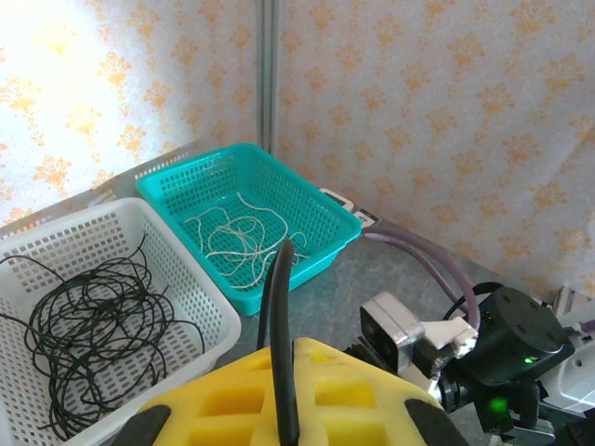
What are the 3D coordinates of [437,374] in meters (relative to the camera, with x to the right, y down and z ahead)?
(0.096, 0.100, 0.241)

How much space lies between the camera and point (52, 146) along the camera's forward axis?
1.856 feet

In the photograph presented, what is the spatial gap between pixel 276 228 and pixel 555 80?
517mm

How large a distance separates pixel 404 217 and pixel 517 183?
24.3cm

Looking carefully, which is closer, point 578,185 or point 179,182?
point 578,185

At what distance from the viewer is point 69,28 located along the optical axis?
20.17 inches

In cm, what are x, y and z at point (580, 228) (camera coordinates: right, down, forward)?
(48.6, 0.7, 61.2)

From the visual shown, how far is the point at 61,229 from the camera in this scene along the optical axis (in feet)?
1.872

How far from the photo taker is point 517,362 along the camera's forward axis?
26.0 cm

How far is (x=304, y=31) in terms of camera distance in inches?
29.52

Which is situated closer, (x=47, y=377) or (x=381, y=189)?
(x=47, y=377)

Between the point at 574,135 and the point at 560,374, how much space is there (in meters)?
0.433

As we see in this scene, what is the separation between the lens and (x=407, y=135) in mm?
726

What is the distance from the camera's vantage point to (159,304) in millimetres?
560

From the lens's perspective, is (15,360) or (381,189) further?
(381,189)

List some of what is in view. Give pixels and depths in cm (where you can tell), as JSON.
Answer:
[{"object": "white cables", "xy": [242, 247]}, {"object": "teal basket", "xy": [297, 200], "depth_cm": 70.4}, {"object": "black cables", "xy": [89, 344]}, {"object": "black cable", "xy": [276, 316]}, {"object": "white basket", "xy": [200, 280], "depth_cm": 50.2}]

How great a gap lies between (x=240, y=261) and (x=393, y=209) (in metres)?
0.382

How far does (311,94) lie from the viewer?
2.685 feet
